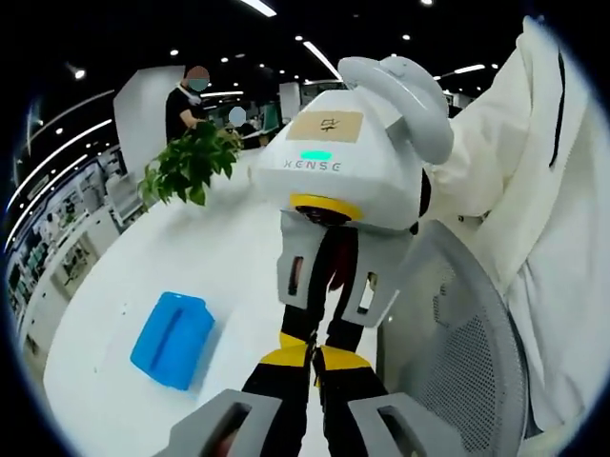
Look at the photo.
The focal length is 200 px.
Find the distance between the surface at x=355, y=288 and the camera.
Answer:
11.7 centimetres
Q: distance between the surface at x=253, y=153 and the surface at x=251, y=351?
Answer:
144.3 centimetres
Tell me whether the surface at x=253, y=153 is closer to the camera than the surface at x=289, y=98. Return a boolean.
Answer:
true
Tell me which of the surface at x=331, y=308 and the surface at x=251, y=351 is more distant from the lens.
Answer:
the surface at x=331, y=308
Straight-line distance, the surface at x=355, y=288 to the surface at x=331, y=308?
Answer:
23.1 centimetres
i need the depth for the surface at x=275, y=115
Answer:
141.2 centimetres
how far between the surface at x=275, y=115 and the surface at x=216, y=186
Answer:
97.4 centimetres
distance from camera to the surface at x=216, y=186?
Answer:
88.2 centimetres
